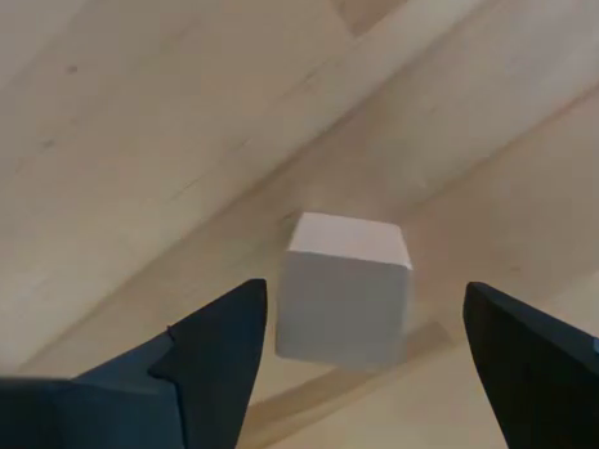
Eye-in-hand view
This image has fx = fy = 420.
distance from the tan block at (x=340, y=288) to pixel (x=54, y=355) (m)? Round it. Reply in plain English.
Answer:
Straight-line distance, the tan block at (x=340, y=288) to pixel (x=54, y=355): 0.10 m.
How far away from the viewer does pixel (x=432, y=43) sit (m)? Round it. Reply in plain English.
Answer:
From where the picture was taken, pixel (x=432, y=43) is about 0.10 m away.
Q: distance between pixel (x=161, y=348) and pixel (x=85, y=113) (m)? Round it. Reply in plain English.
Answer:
Measured point to point, pixel (x=161, y=348) and pixel (x=85, y=113) are 0.07 m apart.
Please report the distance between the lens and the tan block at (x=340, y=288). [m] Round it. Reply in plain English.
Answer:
The tan block at (x=340, y=288) lies at roughly 0.09 m from the camera.
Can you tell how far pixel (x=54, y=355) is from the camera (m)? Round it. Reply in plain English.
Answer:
Looking through the camera, pixel (x=54, y=355) is about 0.13 m away.
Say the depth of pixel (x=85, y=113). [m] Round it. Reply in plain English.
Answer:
In camera coordinates, pixel (x=85, y=113) has a depth of 0.11 m.
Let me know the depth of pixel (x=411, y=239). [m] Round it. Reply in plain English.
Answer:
Along the camera's viewing axis, pixel (x=411, y=239) is 0.12 m out.
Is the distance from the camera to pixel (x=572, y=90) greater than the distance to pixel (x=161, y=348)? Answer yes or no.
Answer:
yes
